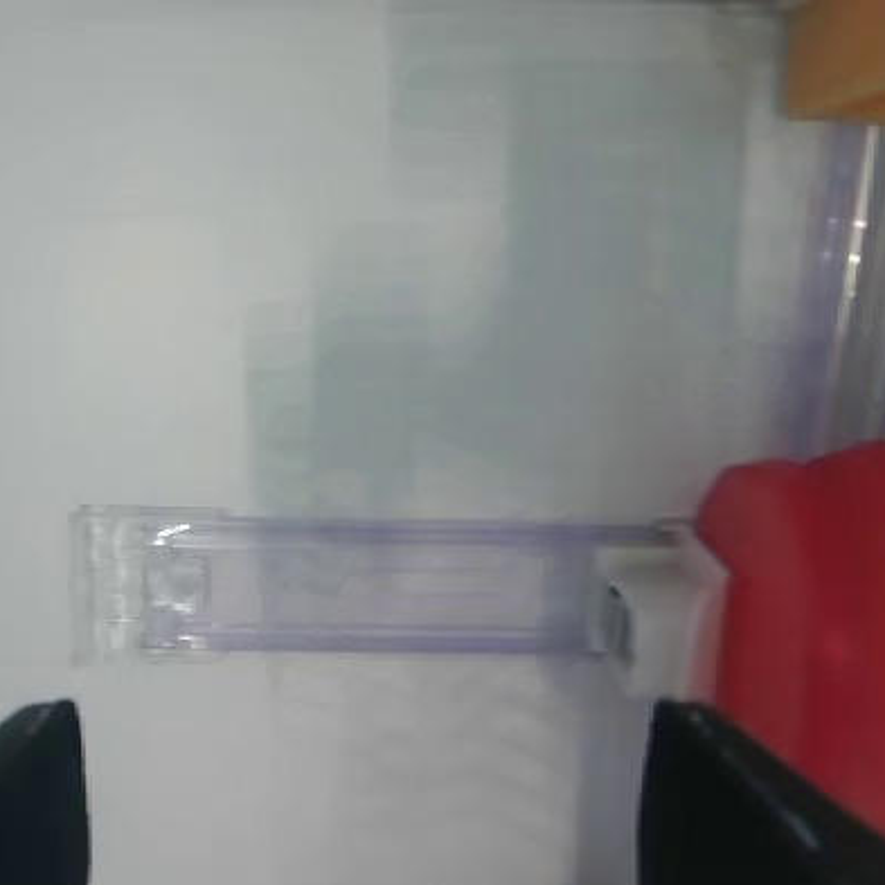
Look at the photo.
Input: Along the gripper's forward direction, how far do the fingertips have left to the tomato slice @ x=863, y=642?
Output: 0.068 m
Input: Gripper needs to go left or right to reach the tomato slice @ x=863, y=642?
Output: right
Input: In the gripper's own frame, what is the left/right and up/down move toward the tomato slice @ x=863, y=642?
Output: right 0.088 m, down 0.026 m
